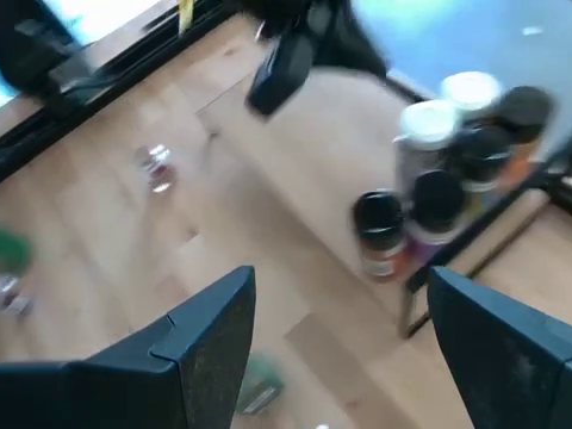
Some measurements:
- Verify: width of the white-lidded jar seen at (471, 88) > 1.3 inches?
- Yep.
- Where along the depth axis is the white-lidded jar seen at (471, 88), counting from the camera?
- 13.1 inches.
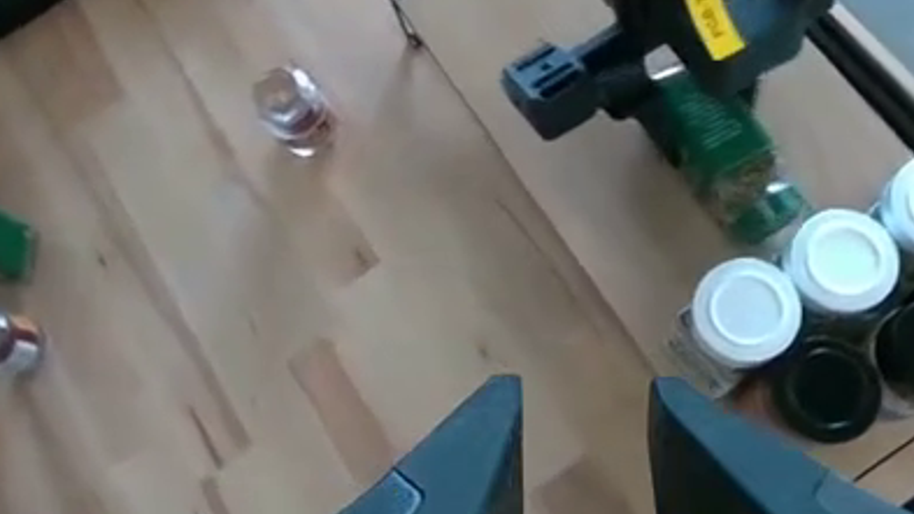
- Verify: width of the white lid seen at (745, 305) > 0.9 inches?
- Yep.
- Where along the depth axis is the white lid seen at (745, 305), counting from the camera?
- 12.5 inches.
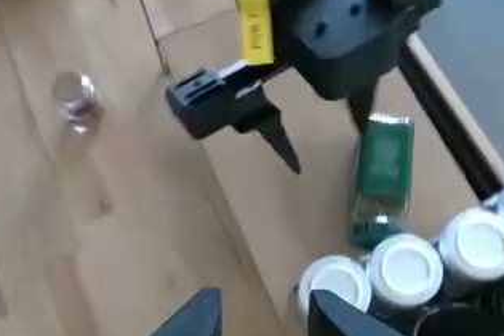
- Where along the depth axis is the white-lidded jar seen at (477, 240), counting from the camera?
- 12.8 inches.
